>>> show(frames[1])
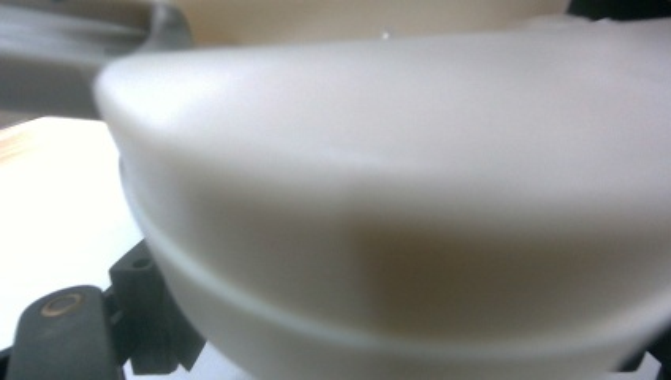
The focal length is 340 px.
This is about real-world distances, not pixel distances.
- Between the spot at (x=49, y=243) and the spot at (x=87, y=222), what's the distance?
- 1.7 cm
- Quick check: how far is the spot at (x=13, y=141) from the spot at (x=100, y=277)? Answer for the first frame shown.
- 20.8 cm
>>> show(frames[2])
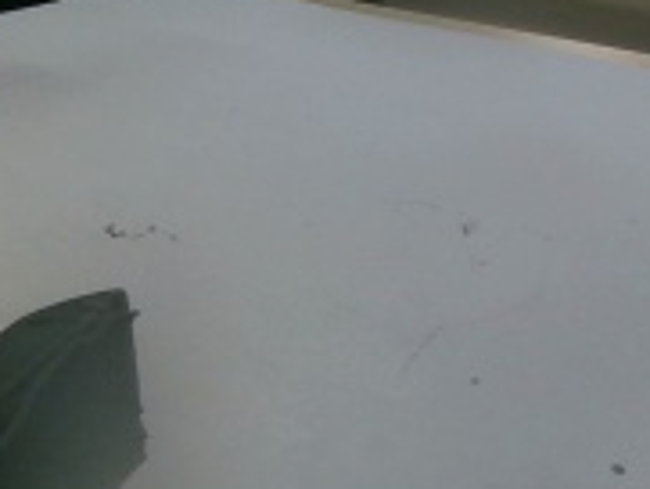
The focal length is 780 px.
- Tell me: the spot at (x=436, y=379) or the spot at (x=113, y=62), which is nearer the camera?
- The spot at (x=436, y=379)
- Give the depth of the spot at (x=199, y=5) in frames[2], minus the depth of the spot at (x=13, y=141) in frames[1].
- 34.8 cm
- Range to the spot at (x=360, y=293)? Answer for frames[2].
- 25.4 cm
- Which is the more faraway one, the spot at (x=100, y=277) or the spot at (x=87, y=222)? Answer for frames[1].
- The spot at (x=87, y=222)
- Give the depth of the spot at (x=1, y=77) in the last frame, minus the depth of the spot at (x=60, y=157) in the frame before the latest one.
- 26.7 cm
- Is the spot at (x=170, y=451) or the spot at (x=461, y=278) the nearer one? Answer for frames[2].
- The spot at (x=170, y=451)
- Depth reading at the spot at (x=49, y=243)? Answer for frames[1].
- 16.3 cm
